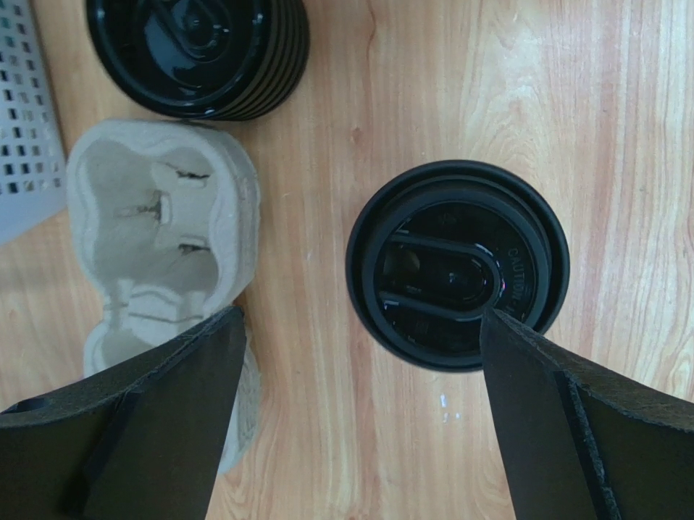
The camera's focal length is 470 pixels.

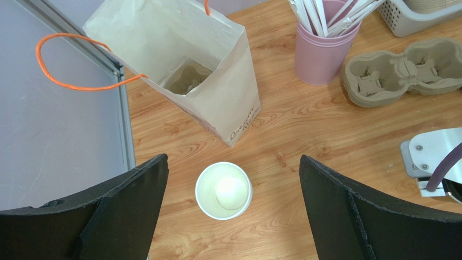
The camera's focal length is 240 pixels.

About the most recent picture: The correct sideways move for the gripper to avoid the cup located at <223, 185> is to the right.
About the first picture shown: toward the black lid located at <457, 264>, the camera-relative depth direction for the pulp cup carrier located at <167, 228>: closer
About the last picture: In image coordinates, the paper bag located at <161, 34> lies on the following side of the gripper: left.
